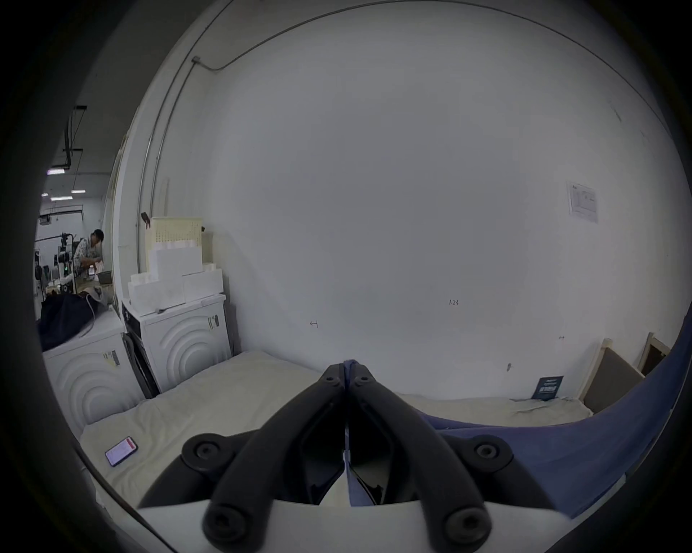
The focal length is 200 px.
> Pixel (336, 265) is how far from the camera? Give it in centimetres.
Roughly 92.7 cm.
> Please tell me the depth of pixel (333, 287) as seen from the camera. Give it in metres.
0.949 m.
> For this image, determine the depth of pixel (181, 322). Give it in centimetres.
I'd estimate 82.3 cm.
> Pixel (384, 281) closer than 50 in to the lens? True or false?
True
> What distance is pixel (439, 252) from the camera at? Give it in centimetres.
I'd estimate 75.5 cm.
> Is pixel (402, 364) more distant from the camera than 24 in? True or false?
True
